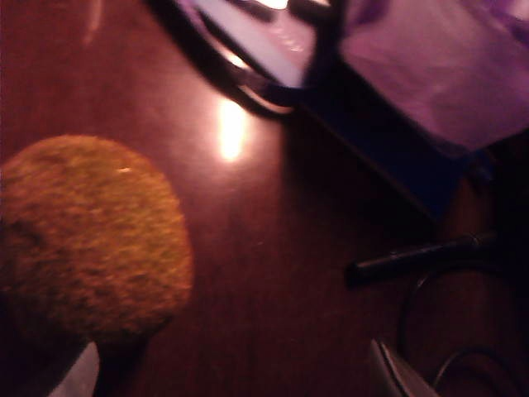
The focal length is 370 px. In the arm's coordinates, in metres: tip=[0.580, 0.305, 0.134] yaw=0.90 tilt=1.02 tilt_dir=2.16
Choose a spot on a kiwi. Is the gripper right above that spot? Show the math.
Kiwi: at (91, 236)
Spot straight below the gripper: (172, 345)
Offset right in the picture: about -0.038 m
Offset up in the picture: about 0.026 m
Picture right, in the arm's axes = (cos(yaw), sin(yaw)) = (cos(0.90), sin(0.90)) = (0.622, 0.783)
Picture up, in the arm's axes = (-sin(yaw), cos(yaw)) = (-0.783, 0.622)
Move = offset right * picture right + offset up * picture up = -0.038 * (0.622, 0.783) + 0.026 * (-0.783, 0.622) = (-0.044, -0.014) m
Target = tip + move = (0.580, 0.305) + (-0.044, -0.014) = (0.536, 0.291) m
Length of the move = sqrt((-0.044)^2 + (-0.014)^2) = 0.046 m
Lined up (within 0.02 m)? 0.046 >= 0.02, so no
